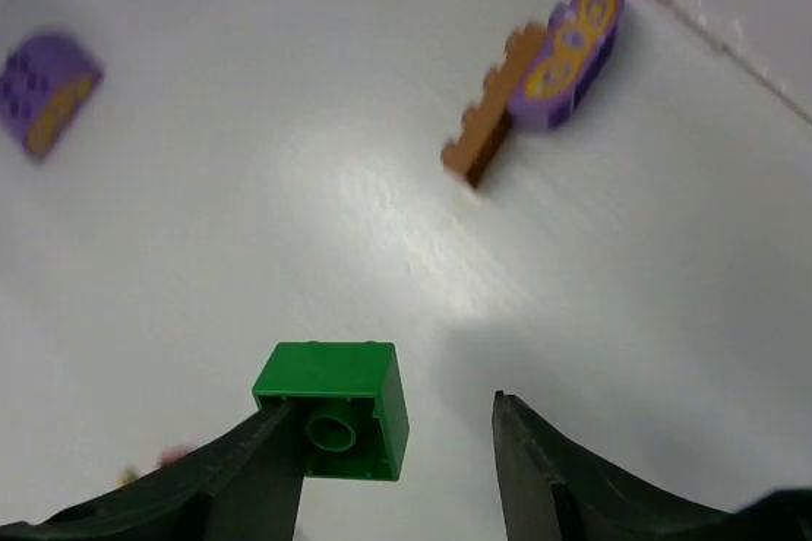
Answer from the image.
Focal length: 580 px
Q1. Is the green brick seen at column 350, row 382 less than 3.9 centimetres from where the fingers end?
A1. yes

